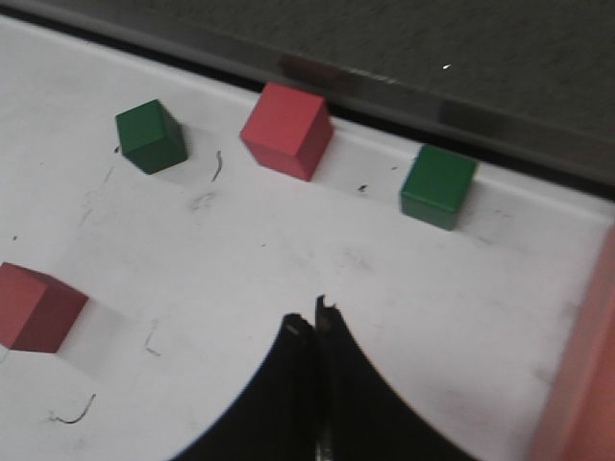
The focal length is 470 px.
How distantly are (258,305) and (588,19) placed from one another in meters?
0.352

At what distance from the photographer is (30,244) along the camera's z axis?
510 mm

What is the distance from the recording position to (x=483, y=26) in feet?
1.221

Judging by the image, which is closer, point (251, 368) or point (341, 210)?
point (251, 368)

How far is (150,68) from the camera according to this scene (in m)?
0.552

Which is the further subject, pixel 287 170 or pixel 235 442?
pixel 287 170

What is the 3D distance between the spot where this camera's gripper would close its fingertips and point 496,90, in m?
0.302

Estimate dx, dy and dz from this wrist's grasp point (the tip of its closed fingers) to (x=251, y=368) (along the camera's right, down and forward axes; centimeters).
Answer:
(-5.0, 10.0, 30.4)

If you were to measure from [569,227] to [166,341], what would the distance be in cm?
36.9

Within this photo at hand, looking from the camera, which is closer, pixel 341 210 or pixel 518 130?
pixel 518 130

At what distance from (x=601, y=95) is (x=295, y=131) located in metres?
0.231

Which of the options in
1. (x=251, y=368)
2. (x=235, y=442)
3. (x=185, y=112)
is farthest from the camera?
(x=185, y=112)

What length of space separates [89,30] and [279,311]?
0.425 metres

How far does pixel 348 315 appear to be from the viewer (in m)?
0.417

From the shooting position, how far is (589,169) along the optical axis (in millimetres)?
368

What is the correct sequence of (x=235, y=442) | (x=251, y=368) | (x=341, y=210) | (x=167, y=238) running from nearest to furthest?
(x=235, y=442) < (x=251, y=368) < (x=341, y=210) < (x=167, y=238)

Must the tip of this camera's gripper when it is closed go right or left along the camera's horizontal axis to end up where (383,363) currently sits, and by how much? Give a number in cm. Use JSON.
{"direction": "right", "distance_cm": 6.4}

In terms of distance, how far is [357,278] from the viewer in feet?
1.398

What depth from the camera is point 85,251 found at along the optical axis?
494mm

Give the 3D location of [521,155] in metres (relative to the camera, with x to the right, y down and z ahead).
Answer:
(0.182, -0.054, 0.400)

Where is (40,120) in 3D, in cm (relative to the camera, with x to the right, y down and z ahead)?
(-31.2, -11.7, 56.5)

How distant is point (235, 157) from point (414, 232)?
197 millimetres

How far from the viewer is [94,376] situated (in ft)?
1.461

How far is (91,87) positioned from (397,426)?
0.591 meters

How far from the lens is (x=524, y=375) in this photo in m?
0.373

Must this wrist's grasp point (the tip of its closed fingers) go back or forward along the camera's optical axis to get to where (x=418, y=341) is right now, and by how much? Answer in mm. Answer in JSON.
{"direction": "forward", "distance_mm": 281}

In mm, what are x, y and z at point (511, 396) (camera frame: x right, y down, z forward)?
(161, 137, 370)
